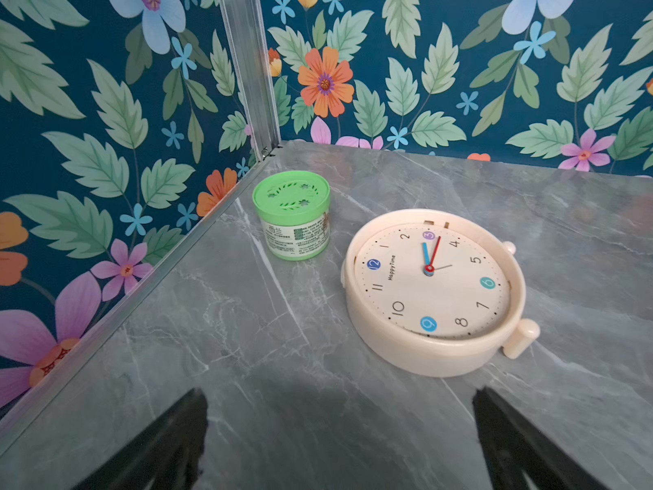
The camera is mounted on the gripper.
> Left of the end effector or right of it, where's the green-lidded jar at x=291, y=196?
Left, that's it.
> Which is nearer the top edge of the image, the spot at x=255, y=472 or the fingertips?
The fingertips are nearer the top of the image than the spot at x=255, y=472.
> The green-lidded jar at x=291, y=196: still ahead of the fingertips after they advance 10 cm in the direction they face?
yes
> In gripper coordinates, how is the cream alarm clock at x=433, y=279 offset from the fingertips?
Move 6.4 cm to the right, 2.4 cm down and 10.8 cm forward.
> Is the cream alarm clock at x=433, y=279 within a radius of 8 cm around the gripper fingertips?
no
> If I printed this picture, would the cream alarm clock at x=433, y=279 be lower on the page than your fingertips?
No.
